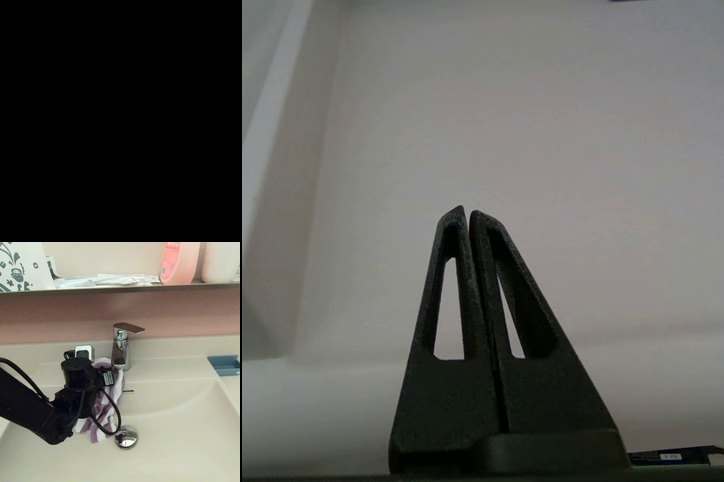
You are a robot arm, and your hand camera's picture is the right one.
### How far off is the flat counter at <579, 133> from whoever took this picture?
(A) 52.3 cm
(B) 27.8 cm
B

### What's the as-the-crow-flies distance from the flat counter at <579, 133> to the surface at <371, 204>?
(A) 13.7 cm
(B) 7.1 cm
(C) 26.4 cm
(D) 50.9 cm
A

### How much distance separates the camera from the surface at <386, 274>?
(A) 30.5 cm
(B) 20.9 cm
B

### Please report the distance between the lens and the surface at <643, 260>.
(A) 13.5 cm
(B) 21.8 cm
B

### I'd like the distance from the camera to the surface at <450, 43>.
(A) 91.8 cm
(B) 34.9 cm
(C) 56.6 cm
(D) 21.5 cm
B

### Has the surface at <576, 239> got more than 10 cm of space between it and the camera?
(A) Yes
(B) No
A

